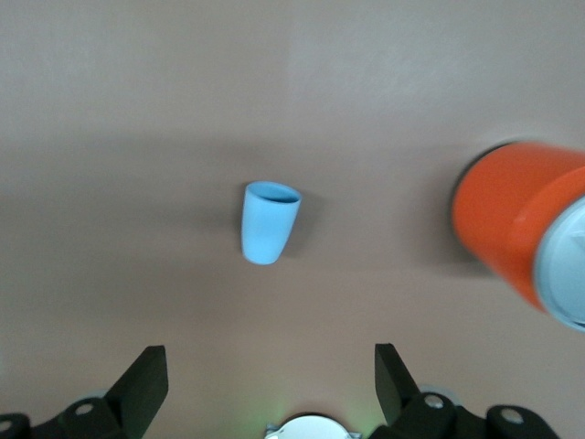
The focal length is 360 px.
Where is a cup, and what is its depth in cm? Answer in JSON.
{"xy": [269, 222], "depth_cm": 49.1}
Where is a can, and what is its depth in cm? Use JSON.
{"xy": [512, 228], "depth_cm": 37.4}
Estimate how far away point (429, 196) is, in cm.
52.7
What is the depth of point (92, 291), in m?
0.615
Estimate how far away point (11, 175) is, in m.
0.553
